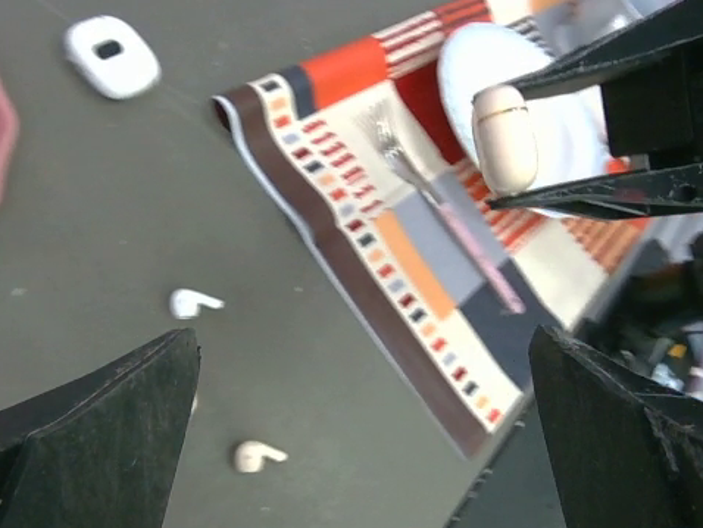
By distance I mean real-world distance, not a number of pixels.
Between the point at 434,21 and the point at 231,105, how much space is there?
0.839 feet

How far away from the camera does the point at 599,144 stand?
0.588 m

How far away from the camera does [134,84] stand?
36.9 centimetres

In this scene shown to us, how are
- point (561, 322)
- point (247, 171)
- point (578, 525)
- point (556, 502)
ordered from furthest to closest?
point (561, 322)
point (556, 502)
point (247, 171)
point (578, 525)

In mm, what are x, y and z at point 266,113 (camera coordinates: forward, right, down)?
(422, -62, -110)

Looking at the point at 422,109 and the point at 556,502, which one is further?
the point at 422,109

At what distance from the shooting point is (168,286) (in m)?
0.353

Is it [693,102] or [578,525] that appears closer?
[578,525]

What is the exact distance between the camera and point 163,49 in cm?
41.1

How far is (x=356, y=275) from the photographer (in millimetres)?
427

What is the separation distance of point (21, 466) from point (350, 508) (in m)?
0.320

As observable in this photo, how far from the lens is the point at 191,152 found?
0.393 m

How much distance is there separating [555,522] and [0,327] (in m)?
0.404

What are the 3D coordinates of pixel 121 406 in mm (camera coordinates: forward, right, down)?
(104, -42, 26)

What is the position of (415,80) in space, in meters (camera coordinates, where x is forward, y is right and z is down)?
(0.530, 0.059, -0.170)

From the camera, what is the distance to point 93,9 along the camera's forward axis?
0.392 metres

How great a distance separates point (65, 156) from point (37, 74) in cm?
5.8

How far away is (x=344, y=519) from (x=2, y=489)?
32.0 centimetres

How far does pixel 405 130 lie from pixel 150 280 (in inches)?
10.37

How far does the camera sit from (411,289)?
1.475 ft

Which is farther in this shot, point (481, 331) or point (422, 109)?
point (422, 109)

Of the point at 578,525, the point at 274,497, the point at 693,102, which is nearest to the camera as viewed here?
the point at 578,525

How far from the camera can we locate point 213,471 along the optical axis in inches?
12.96
